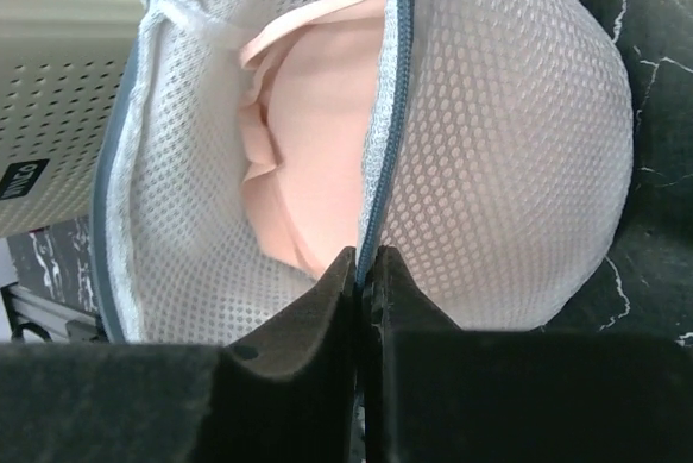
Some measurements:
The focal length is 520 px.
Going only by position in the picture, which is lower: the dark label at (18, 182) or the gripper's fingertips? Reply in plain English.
The gripper's fingertips are lower in the picture.
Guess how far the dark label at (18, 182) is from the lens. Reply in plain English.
Measured from the camera, the dark label at (18, 182) is 319 mm away.
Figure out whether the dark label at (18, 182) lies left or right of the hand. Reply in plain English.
To reach the dark label at (18, 182), the hand has to go left.
